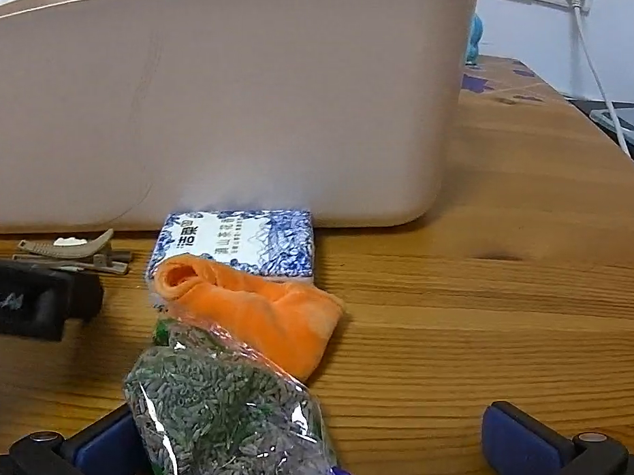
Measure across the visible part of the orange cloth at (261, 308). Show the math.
Actual size ≈ 5.7 cm
Edges: (169, 258), (326, 343)
Apparent size = √((326 - 169)² + (343 - 258)²) = 179 px
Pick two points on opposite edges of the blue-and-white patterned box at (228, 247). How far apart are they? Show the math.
Actual size ≈ 6.4 cm
Edges: (154, 249), (313, 245)
Apparent size = √((313 - 154)² + (249 - 245)²) = 159 px
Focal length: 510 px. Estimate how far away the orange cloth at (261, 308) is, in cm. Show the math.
Distance = focal length × actual size / apparent size = 510 × 5.7 / 179 = 16.2 cm
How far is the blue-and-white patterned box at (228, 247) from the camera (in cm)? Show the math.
Distance = focal length × actual size / apparent size = 510 × 6.4 / 159 = 20.5 cm
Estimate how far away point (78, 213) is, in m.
0.225
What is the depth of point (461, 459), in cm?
14.9
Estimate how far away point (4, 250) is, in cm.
23.3
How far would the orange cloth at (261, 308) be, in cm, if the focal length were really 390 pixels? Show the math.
Distance = focal length × actual size / apparent size = 390 × 5.7 / 179 = 12.4 cm
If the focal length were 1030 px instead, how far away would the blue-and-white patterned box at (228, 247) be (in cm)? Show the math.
Distance = focal length × actual size / apparent size = 1030 × 6.4 / 159 = 41.5 cm
